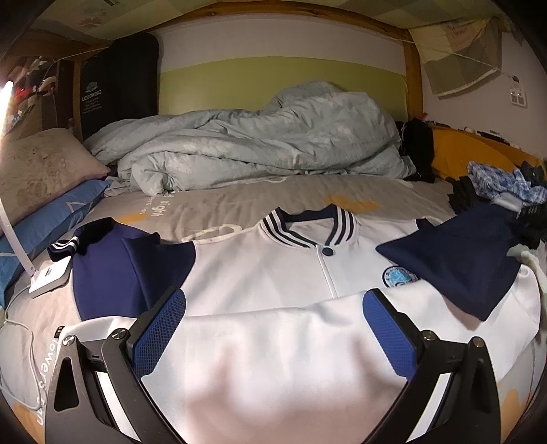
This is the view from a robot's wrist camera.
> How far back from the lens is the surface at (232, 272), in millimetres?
292 millimetres
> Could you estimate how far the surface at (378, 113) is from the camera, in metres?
0.610 metres
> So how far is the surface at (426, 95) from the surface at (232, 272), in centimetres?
146.3 centimetres
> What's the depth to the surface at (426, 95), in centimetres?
84.2 centimetres
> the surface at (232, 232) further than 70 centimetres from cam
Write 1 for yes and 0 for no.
0
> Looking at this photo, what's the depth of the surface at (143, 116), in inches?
31.0 inches
